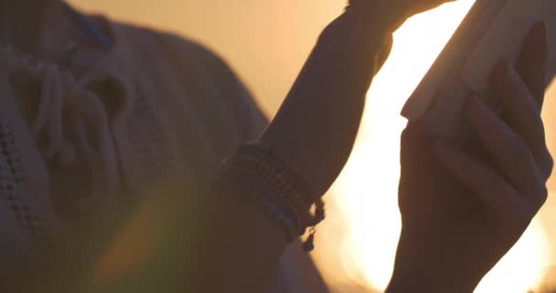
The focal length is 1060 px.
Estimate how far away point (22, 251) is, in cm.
68.7
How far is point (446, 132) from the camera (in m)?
0.638
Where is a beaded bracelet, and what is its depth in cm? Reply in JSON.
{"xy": [277, 188], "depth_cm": 60.8}
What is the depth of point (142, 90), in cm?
81.4
